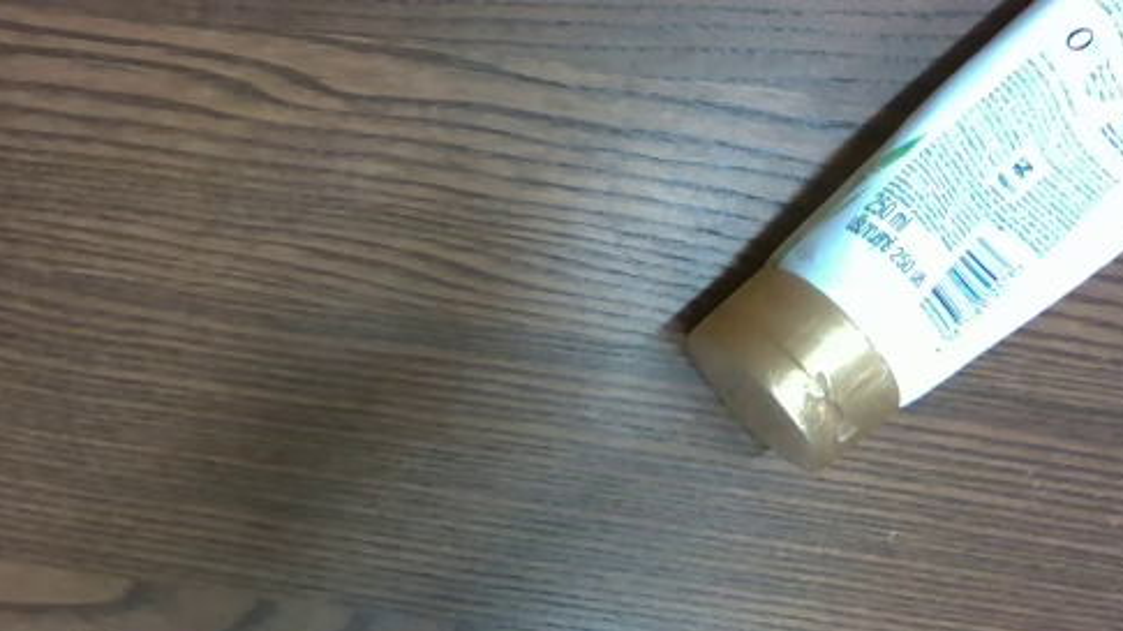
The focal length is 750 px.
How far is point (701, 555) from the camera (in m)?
0.226
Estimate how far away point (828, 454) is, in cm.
18.1
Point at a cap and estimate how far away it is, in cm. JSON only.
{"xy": [791, 361], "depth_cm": 16.8}
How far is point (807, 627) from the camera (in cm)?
22.9
